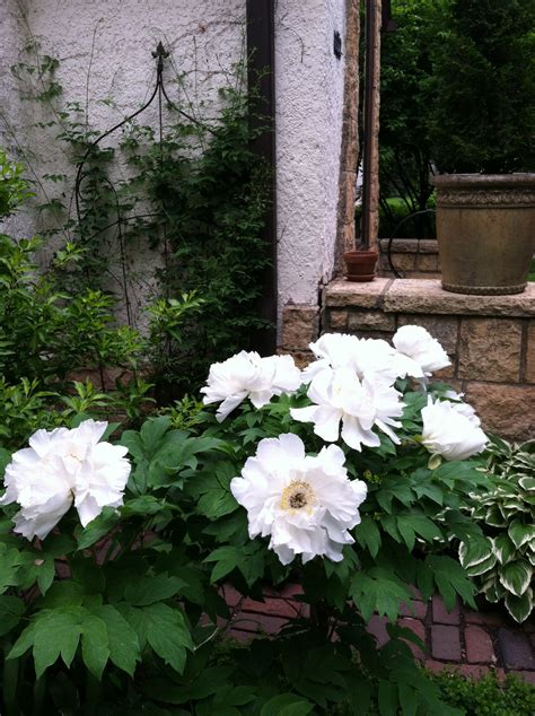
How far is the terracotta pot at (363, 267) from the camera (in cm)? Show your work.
Endpoints: (343, 259), (377, 259)
Physical size ~ 19.4 cm
Size in the image = 377 - 343 = 34 px
Focal length ~ 700 px
Depth = focal length * physical size / size in the image = 700 * 19.4 / 34 = 399.4 cm
